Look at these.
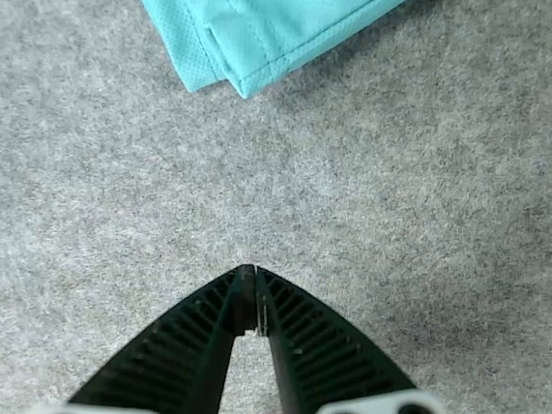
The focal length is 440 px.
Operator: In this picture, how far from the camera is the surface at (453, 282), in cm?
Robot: Around 19.6 cm.
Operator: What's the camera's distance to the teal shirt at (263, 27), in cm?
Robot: That's 14.2 cm.
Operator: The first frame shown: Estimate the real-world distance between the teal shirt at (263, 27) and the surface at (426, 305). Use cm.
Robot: 13.8 cm or so.
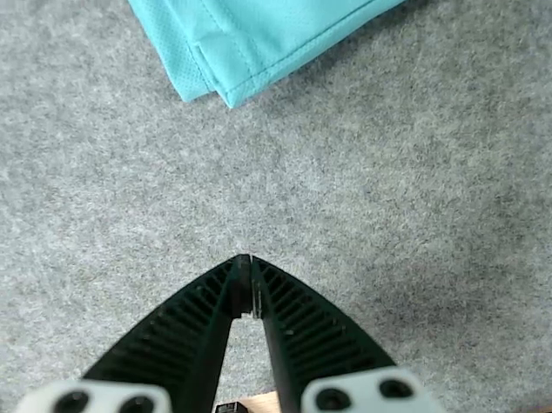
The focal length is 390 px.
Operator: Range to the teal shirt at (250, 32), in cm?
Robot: 14.3 cm or so.
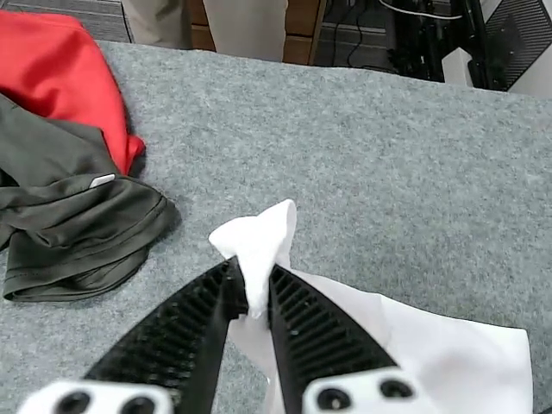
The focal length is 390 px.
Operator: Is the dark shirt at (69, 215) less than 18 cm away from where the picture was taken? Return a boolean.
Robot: False
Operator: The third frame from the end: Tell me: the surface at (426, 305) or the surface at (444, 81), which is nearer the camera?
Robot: The surface at (444, 81), I think.
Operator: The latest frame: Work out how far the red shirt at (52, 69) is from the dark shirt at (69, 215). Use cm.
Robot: About 16.7 cm, straight-line.
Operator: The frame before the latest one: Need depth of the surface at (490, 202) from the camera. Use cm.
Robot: I'd say 18.6 cm.
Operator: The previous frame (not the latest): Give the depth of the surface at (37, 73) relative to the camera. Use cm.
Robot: About 16.4 cm from the camera.
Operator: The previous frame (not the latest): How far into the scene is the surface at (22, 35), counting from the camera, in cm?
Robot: 15.8 cm.
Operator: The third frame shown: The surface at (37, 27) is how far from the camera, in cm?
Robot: Maybe 36.9 cm.
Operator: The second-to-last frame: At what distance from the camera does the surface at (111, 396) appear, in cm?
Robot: I'd say 7.1 cm.
